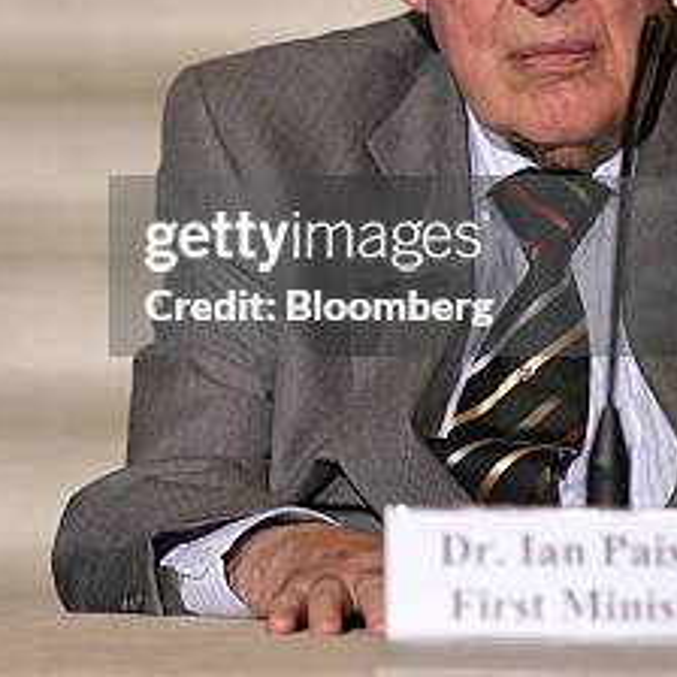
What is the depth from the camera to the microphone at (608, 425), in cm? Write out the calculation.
Edge pixels: (645, 23), (605, 510)
True size parallel to the image plane ≈ 24.3 cm
Size in the image = √((645 − 605)² + (510 − 23)²) = 489 px
Focal length ≈ 11290 px
Depth = focal length × true size / size in the image = 11290 × 24.3 / 489 = 561.0 cm
